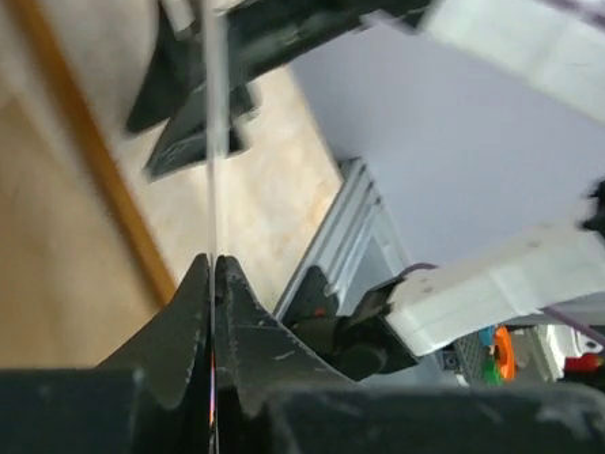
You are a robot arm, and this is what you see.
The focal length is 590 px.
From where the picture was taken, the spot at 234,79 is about 42.2 cm away.
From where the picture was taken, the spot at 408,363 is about 57.7 cm away.
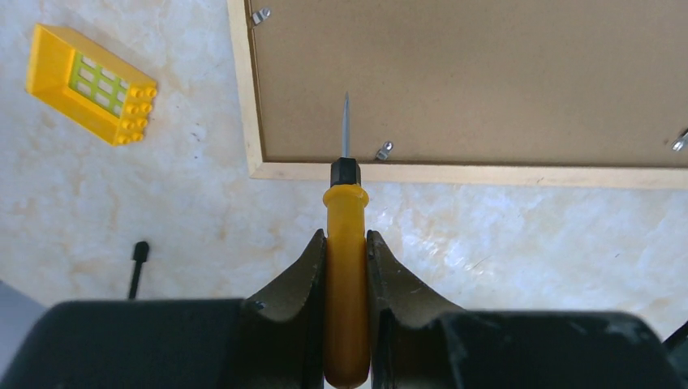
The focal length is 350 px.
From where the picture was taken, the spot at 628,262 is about 27.8 cm away.
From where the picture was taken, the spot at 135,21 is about 30.7 cm away.
